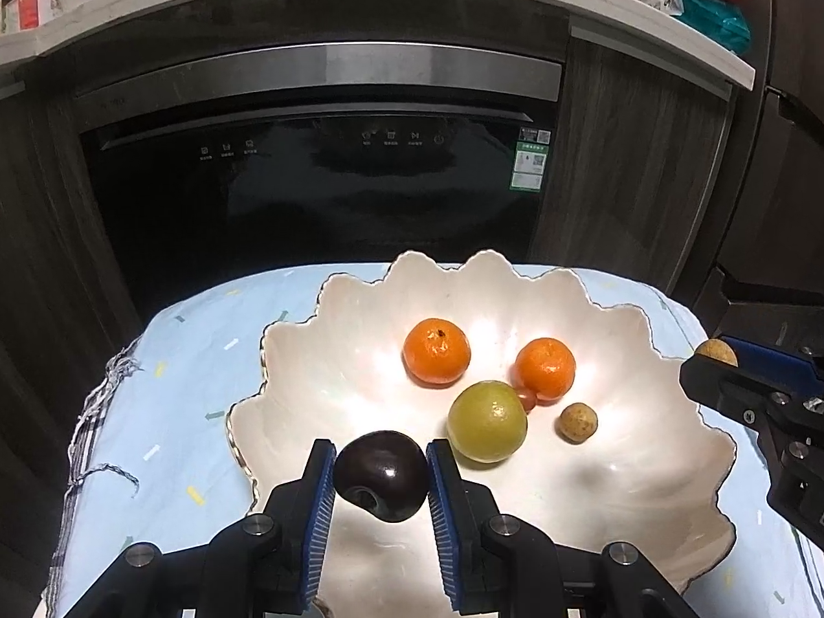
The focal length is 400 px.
In the comparison between the green fruit at column 487, row 421 and the light blue cloth, the closer to the camera is the green fruit.
Of the small brown fruit at column 577, row 422 and the black oven, the shallower in depth is the small brown fruit.
Side to side, the width of the dark plum is about 27 millimetres.
Straight-line distance, the black oven at column 314, row 182 to the green fruit at column 487, row 421: 354 millimetres.
Between the white scalloped bowl and the dark plum, the one lying at greater depth is the white scalloped bowl.
